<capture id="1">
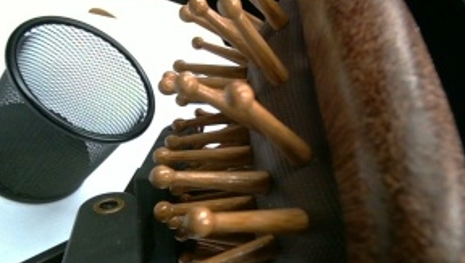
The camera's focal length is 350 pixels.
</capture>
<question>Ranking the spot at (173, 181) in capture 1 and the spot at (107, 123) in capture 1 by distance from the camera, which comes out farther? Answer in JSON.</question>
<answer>{"answer": "spot at (107, 123) in capture 1"}</answer>
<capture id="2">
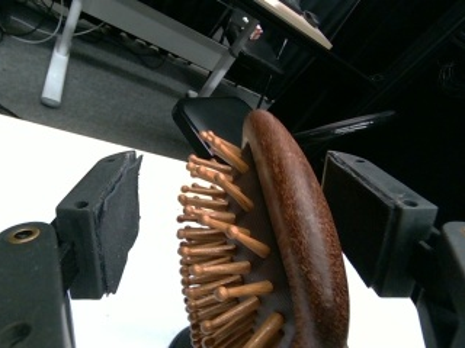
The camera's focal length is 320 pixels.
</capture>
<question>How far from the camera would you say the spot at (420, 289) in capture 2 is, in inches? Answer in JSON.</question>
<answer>{"answer_in": 2.9}</answer>
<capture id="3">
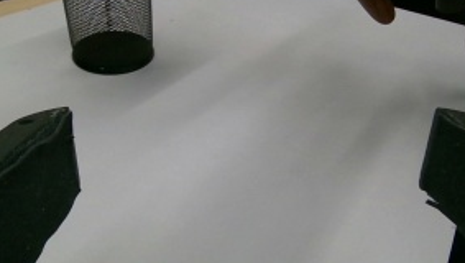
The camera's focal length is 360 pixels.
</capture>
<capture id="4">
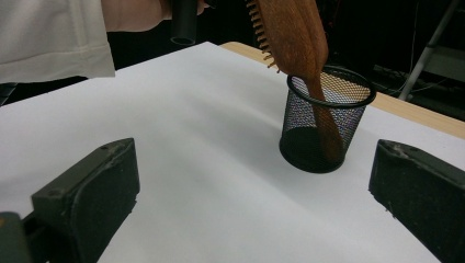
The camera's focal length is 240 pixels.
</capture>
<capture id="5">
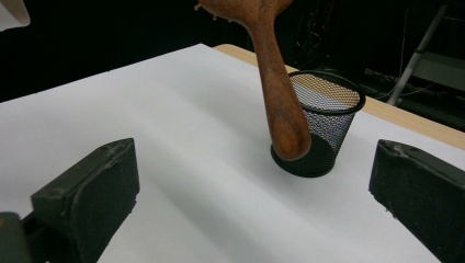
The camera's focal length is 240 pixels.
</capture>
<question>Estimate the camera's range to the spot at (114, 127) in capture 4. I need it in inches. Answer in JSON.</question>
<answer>{"answer_in": 13.6}</answer>
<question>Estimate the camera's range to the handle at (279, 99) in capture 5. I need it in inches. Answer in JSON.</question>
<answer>{"answer_in": 6.8}</answer>
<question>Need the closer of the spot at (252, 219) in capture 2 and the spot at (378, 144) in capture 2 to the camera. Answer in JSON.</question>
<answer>{"answer": "spot at (252, 219) in capture 2"}</answer>
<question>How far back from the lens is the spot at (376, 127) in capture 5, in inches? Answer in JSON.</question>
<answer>{"answer_in": 14.3}</answer>
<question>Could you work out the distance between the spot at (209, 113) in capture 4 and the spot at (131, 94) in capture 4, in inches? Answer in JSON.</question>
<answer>{"answer_in": 6.0}</answer>
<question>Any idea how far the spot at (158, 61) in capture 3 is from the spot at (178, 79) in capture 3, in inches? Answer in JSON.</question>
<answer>{"answer_in": 1.5}</answer>
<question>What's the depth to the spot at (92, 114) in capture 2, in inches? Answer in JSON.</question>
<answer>{"answer_in": 51.2}</answer>
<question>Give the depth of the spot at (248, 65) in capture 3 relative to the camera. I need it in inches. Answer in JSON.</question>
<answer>{"answer_in": 15.1}</answer>
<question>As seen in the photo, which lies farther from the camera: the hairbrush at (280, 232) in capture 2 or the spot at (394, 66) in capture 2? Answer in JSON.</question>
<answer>{"answer": "spot at (394, 66) in capture 2"}</answer>
